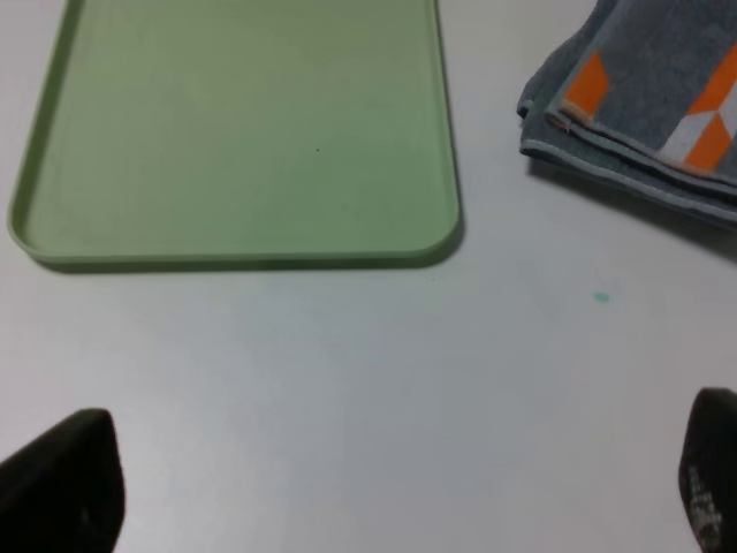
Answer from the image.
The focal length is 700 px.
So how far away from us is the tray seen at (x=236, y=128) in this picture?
45.3 cm

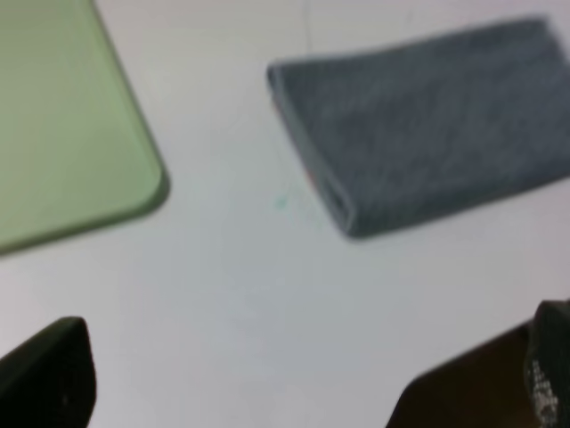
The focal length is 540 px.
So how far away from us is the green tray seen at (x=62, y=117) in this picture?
43.6 cm

